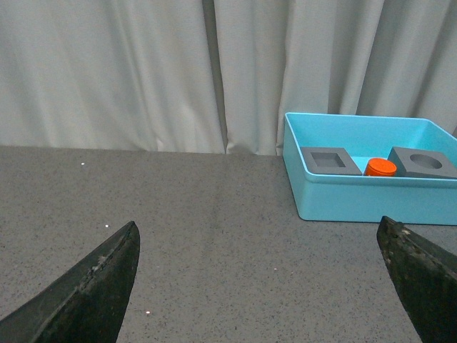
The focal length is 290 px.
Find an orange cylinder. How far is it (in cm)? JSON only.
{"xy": [378, 167], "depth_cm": 49.8}
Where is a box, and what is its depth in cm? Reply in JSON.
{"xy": [340, 198], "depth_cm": 45.3}
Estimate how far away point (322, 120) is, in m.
0.63
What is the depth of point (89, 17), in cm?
52.0
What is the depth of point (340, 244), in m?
0.45
